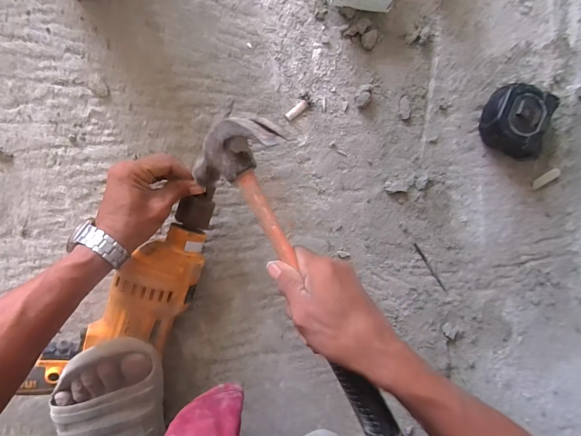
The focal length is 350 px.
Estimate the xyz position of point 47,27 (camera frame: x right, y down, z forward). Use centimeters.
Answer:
(-29.3, -22.9, 41.4)

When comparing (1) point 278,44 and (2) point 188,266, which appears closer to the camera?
(2) point 188,266

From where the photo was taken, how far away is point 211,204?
0.411 metres

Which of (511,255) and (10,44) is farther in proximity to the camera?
(511,255)

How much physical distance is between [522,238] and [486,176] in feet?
0.346

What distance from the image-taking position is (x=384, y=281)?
0.488 m

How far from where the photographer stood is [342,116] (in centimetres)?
46.9

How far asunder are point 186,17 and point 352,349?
0.430 meters

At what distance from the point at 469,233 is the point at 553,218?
0.414 feet

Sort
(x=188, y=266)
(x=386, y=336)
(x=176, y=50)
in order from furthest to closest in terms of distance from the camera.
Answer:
1. (x=176, y=50)
2. (x=188, y=266)
3. (x=386, y=336)

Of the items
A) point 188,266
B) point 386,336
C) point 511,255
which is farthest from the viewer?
point 511,255

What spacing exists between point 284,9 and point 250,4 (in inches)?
1.71

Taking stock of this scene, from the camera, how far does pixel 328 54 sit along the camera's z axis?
464mm

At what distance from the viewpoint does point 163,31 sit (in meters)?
0.435

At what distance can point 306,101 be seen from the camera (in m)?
0.462

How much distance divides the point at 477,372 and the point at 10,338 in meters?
0.560

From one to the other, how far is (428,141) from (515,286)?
0.241 metres

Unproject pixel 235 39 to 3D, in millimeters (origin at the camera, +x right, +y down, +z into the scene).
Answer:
(-71, -227, 450)

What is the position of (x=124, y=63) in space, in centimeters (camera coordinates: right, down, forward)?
(-20.5, -19.0, 42.7)

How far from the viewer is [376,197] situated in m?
0.477

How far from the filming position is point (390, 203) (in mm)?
481

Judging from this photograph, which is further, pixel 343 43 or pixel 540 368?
pixel 540 368

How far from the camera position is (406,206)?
48.3cm
